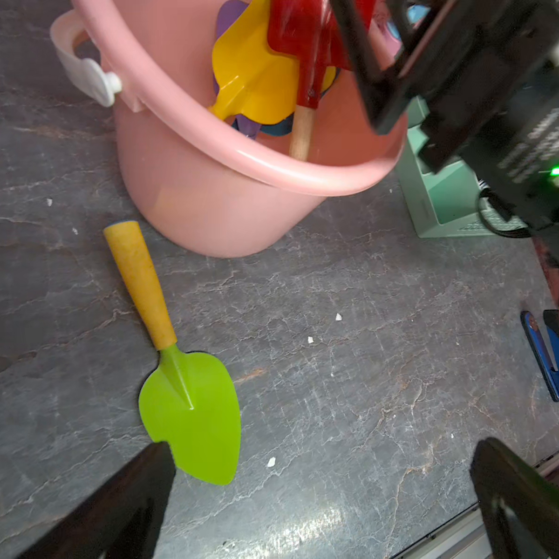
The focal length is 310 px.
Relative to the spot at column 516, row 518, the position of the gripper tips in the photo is higher.
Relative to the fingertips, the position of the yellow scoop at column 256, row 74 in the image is higher.
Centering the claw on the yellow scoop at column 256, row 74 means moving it 2.1 inches left and 4.4 inches up.
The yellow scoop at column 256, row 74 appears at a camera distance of 10.1 inches.
